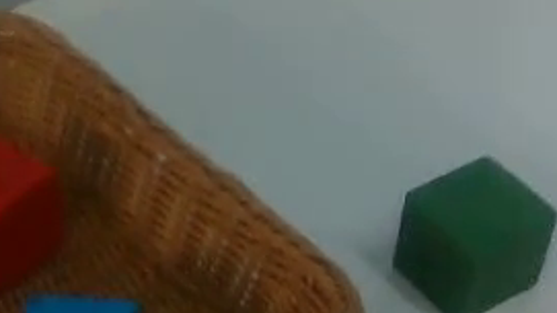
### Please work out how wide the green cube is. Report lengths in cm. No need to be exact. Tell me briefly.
My estimate is 7 cm.

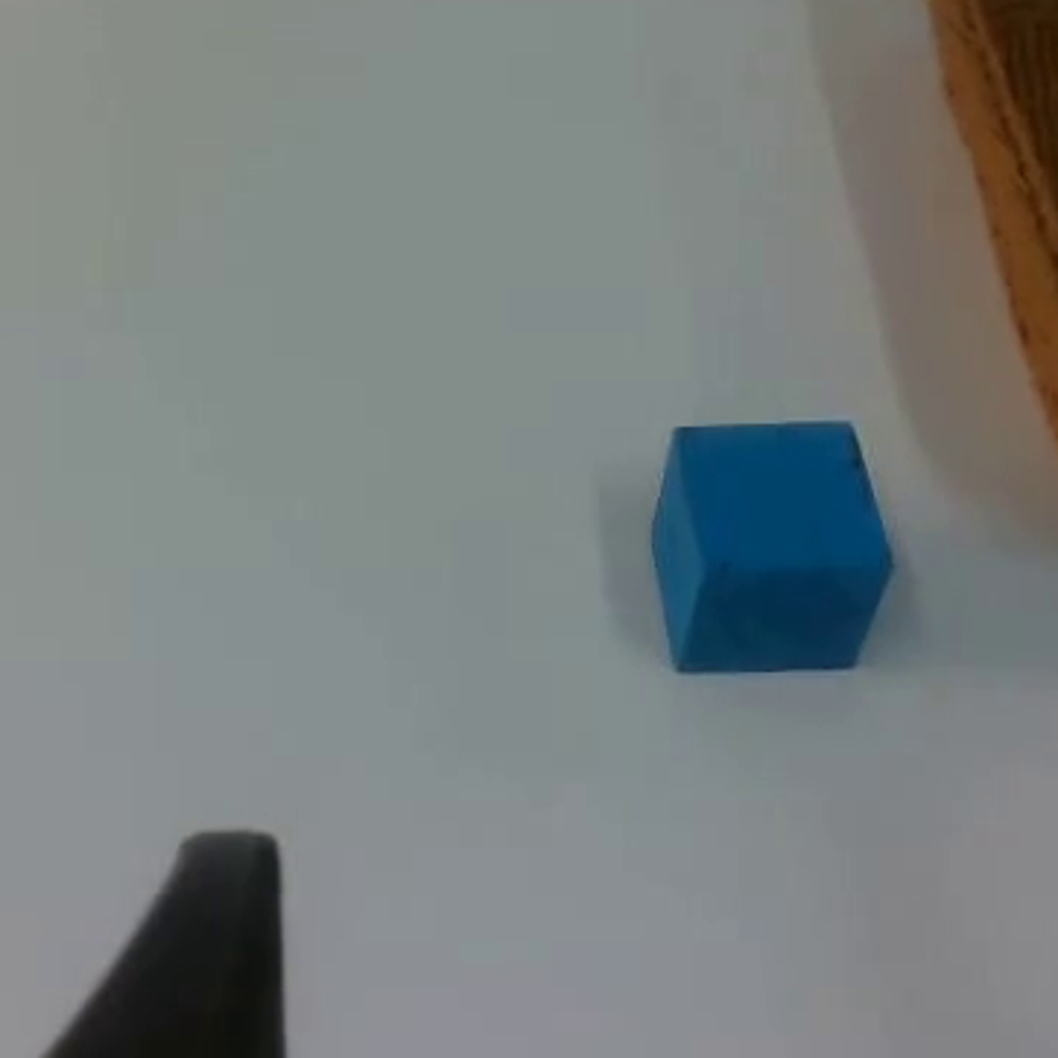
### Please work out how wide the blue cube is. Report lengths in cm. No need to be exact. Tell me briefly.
My estimate is 7 cm.

